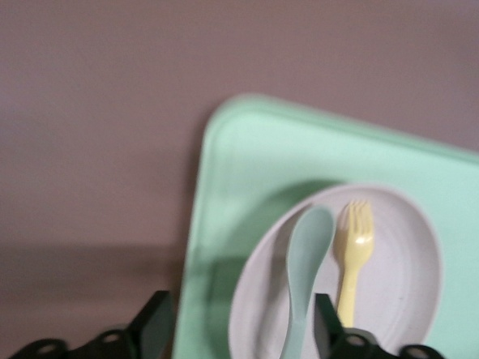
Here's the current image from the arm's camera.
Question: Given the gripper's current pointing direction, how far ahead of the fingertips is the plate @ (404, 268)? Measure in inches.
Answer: 4.8 inches.

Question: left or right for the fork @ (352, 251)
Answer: Right.

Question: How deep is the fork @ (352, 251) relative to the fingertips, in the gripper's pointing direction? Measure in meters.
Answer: 0.084 meters.

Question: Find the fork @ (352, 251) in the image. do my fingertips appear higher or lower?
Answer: Lower.

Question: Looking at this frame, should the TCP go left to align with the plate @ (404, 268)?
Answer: No.

